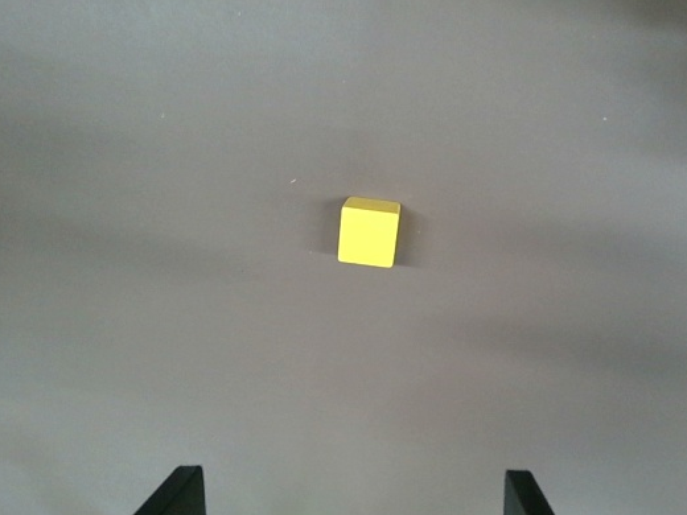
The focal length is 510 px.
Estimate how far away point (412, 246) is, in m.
0.50
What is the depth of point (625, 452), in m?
0.57
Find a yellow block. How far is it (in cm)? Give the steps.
Pixel: (367, 221)
Edges: (364, 264), (372, 199)
Apparent size = √((372 − 364)² + (264 − 199)²) = 65 px
Real size ≈ 6.0 cm
Distance = focal length × real size ÷ apparent size = 510 × 6.0 ÷ 65 = 47.1 cm
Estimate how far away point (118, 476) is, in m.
0.64
